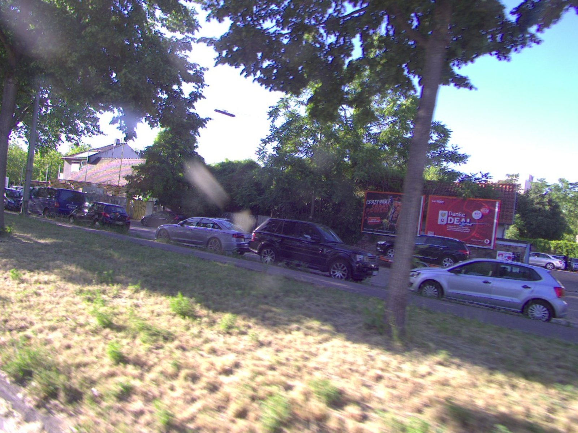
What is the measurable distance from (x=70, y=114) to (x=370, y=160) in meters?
18.9

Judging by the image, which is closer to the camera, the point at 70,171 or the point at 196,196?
the point at 196,196

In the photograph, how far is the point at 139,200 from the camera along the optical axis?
3295 centimetres

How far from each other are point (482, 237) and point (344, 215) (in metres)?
8.28

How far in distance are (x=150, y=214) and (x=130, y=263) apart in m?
28.7

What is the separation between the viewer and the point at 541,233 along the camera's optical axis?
6197 cm

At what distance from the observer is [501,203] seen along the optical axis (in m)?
20.2

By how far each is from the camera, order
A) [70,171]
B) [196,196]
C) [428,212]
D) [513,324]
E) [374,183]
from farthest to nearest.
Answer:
1. [70,171]
2. [196,196]
3. [374,183]
4. [428,212]
5. [513,324]

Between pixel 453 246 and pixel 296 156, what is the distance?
11074 millimetres

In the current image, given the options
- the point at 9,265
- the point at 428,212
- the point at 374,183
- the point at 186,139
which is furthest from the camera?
the point at 374,183

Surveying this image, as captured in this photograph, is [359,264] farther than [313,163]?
No

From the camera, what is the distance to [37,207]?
69.3 feet

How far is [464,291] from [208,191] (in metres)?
23.6

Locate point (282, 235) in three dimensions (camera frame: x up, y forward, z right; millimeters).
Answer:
(-648, 12553, -241)

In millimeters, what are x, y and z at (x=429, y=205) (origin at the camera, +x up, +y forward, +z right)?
(670, 22079, 8658)

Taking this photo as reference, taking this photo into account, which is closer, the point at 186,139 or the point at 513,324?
the point at 513,324

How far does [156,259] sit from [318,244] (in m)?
5.06

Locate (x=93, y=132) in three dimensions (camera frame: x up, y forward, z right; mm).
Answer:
(6042, 26666, -14662)

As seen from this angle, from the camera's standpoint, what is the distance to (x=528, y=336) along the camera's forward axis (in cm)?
587

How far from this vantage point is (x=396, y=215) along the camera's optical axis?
75.6 ft

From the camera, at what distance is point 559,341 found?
5.59 m

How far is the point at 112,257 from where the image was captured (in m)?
8.59

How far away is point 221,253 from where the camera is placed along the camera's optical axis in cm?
1329
